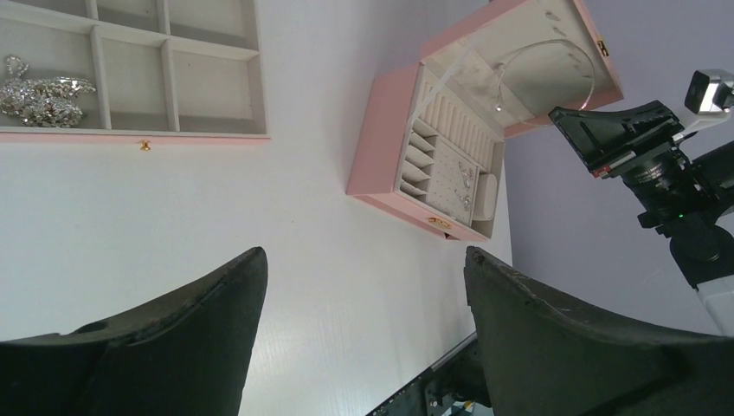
[request] Checking: how far is point (618,149) from my camera right now (millimetres)? A rough figure will do.
[reply] 440 mm.
[request] How far off is the tray near (173,65) from point (293,383) (millimetres)? A rough figure will do.
[reply] 350 mm.
[request] Say the depth of the tray near (173,65). Answer in millimetres. A rough figure will do.
[reply] 328 mm.
[request] Point (402,214) is it farther from camera than point (293,383)? Write 1 for yes and 0 for no.
[reply] 1
[request] What depth does the camera see point (62,74) at (millimetres)? A rough figure will do.
[reply] 275 mm.
[request] Measure the straight-line distance from point (402,214) to point (43,302). Answer in millimetres. A rough figure will do.
[reply] 393 mm.
[request] From this vantage point, how far off is point (43,302) (millimetres)? A rough figure will do.
[reply] 273 mm.
[request] How far into the scene is point (593,120), counting from the camera (millimetres)? A rough figure will do.
[reply] 441 mm.
